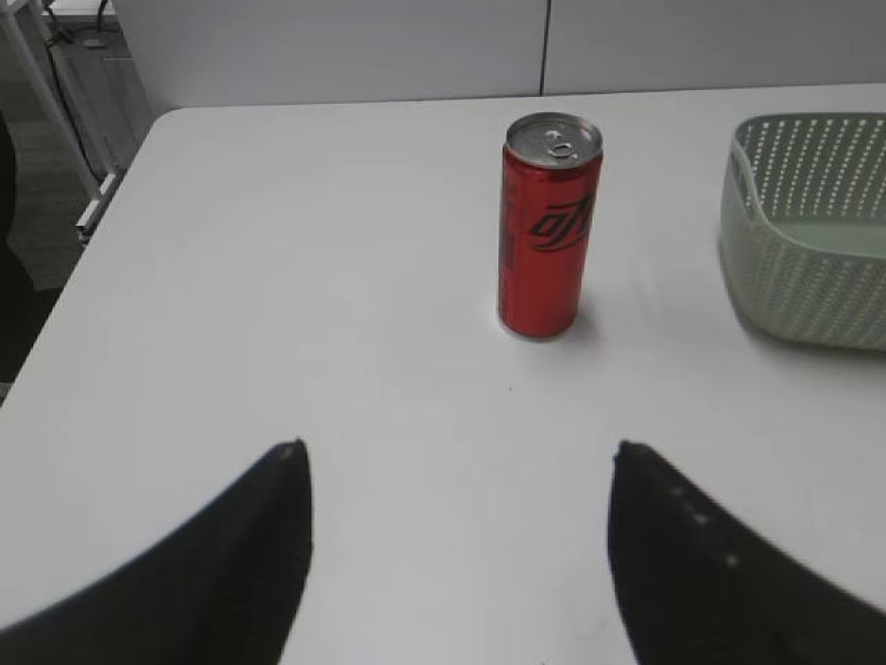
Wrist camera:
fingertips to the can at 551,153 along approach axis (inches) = 11
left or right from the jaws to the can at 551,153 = right
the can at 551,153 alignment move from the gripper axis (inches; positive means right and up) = 2, 1
